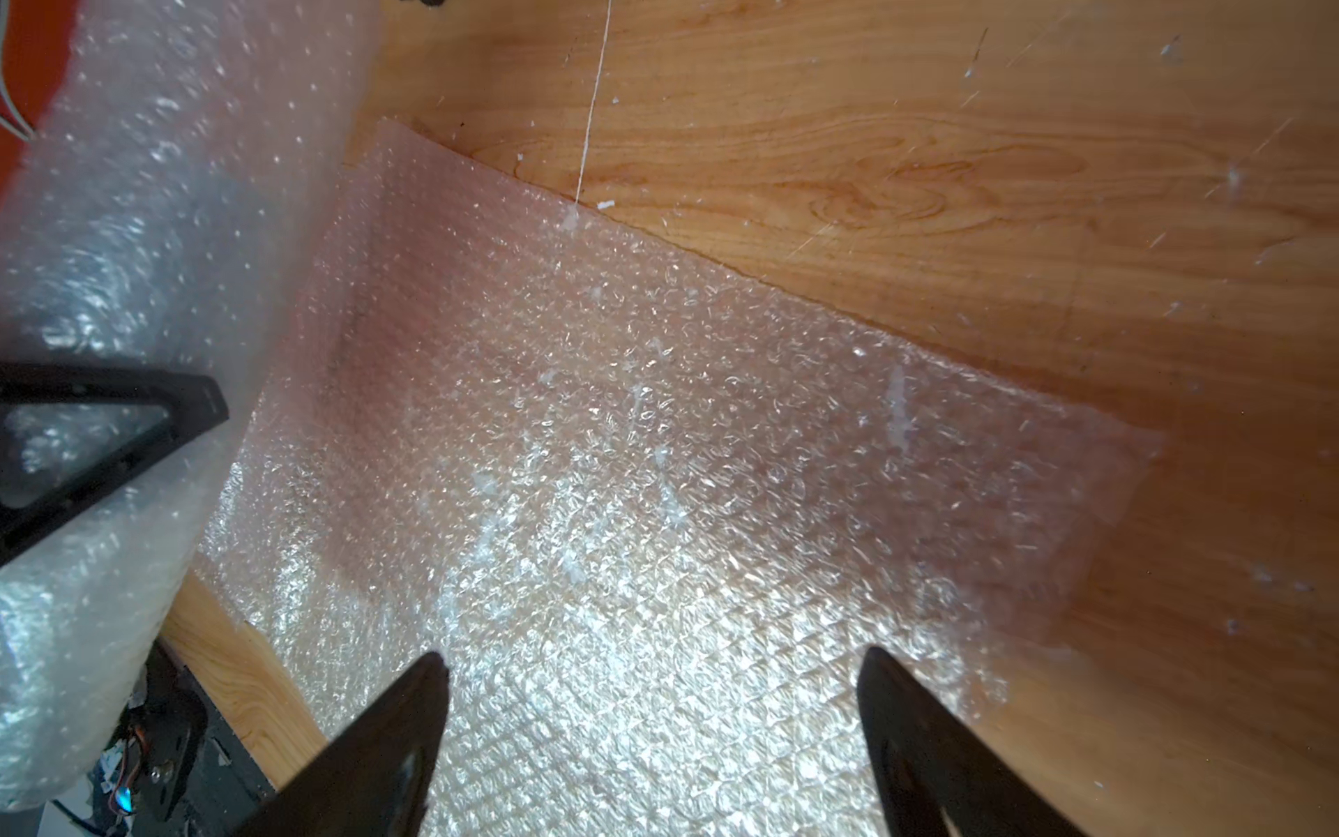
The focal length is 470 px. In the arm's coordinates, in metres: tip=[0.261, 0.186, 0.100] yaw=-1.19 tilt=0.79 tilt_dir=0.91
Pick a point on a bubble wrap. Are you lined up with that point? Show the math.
Bubble wrap: pixel (588, 469)
Going straight down, the gripper lands at: (763, 603)
Error right in the picture ≈ -0.078 m
Error up in the picture ≈ 0.046 m
Picture right, in the arm's axes = (cos(yaw), sin(yaw)) = (cos(-1.19), sin(-1.19)) = (0.372, -0.928)
Picture up, in the arm's axes = (-sin(yaw), cos(yaw)) = (0.928, 0.372)
Move = error right × picture right + error up × picture up = -0.078 × (0.372, -0.928) + 0.046 × (0.928, 0.372) = (0.014, 0.089) m
New position = tip + move = (0.261, 0.186) + (0.014, 0.089) = (0.275, 0.275) m
Length of the move = √(0.014² + 0.089²) = 0.090 m
Lined up (within 0.02 m)? 0.090 ≥ 0.02, so no
